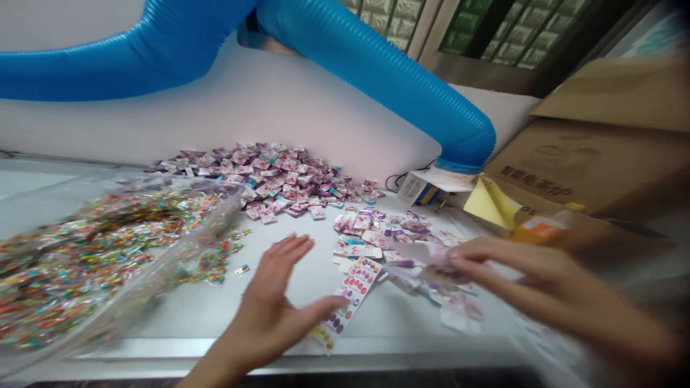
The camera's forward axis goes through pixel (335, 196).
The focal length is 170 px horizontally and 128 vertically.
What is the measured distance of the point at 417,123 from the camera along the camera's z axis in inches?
21.05

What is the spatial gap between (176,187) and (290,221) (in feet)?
1.25

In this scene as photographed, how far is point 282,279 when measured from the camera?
6.77 inches

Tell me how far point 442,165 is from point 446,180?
7.2 centimetres

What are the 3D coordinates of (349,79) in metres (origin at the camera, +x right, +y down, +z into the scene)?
(0.040, -0.432, 0.478)

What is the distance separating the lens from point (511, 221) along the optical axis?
59.5 centimetres

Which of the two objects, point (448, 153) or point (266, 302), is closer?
point (266, 302)

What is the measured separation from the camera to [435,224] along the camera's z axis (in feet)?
2.15

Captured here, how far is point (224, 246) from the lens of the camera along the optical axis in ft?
1.39

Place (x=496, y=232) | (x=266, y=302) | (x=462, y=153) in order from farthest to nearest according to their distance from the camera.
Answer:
(x=496, y=232) → (x=462, y=153) → (x=266, y=302)

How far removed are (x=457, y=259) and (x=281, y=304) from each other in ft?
0.59

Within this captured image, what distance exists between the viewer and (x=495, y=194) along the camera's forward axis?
630 millimetres

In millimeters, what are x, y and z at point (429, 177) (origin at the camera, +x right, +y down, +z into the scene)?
(365, -97, 660)

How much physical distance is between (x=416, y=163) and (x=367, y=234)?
1.795 feet

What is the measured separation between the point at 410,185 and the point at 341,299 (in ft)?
2.38

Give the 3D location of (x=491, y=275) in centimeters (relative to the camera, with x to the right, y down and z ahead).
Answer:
(13.6, 9.2, 14.9)

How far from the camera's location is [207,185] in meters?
0.56

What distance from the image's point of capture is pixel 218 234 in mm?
444

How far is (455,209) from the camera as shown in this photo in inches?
30.65

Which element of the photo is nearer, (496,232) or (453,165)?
(453,165)

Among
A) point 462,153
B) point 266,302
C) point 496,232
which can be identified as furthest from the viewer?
point 496,232

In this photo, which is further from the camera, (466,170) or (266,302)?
(466,170)

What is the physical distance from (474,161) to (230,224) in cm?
80.8
